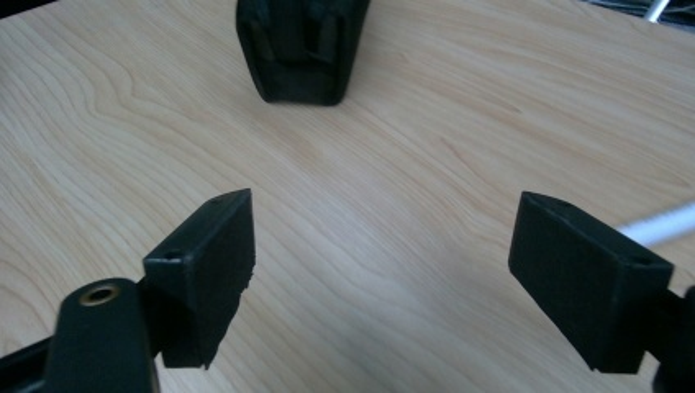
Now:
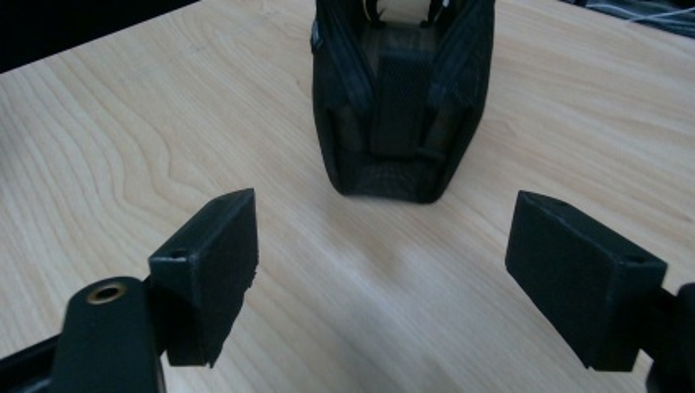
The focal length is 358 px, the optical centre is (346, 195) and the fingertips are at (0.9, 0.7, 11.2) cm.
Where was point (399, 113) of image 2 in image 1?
[290, 21]
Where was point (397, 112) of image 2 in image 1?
[289, 20]
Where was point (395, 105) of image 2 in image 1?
[286, 15]
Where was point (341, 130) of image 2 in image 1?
[256, 40]
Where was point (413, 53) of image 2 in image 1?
out of view
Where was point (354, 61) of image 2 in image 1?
out of view
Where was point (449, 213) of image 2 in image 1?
[347, 112]
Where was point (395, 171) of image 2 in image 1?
[303, 78]
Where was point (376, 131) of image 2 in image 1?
[278, 38]
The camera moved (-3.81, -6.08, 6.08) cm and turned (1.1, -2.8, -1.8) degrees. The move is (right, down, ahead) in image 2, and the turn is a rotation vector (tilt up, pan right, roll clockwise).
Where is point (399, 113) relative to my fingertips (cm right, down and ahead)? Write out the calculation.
Same point in image 1: (290, 21)
Lens distortion: small
With the camera's turn undone = (290, 21) rotated by (-1.1, 2.8, 1.8) degrees = (314, 29)
Shift in x = 314 - 399 = -85 px
Pixels from centre = 314 - 346 = -32 px
Depth = (focal length · move right - pixels from centre · move ahead) / shift = (358 · (-3.81) - (-32) · 6.08) / (-85) = (-1363.98 - (-194.56)) / (-85) = -1169.42 / (-85) = 13.8 cm
Right of the camera = (x - centre x) · depth / focal length = (399 - 346) · 13.8 / 358 = 2.0 cm
Down from the camera = (y - centre y) · depth / focal length = (113 - 195) · 13.8 / 358 = -3.2 cm
Offset = (right, down, depth) - fingertips = (2.0, -3.2, 13.8) - (0.9, 0.7, 11.2) = (1.1, -3.9, 2.6) cm
Between the fingers? no
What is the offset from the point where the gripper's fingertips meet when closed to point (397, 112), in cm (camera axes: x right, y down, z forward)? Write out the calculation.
Same point in image 1: (289, 20)
Lens distortion: small
With the camera's turn undone = (289, 20) rotated by (-1.1, 2.8, 1.8) degrees = (313, 28)
Shift in x = 313 - 397 = -84 px
Pixels from centre = 313 - 346 = -33 px
Depth = (focal length · move right - pixels from centre · move ahead) / shift = (358 · (-3.81) - (-33) · 6.08) / (-84) = (-1363.98 - (-200.64)) / (-84) = -1163.34 / (-84) = 13.8 cm
Right of the camera = (x - centre x) · depth / focal length = (397 - 346) · 13.8 / 358 = 2.0 cm
Down from the camera = (y - centre y) · depth / focal length = (112 - 195) · 13.8 / 358 = -3.2 cm
Offset = (right, down, depth) - fingertips = (2.0, -3.2, 13.8) - (0.9, 0.7, 11.2) = (1.1, -3.9, 2.6) cm
Between the fingers? no
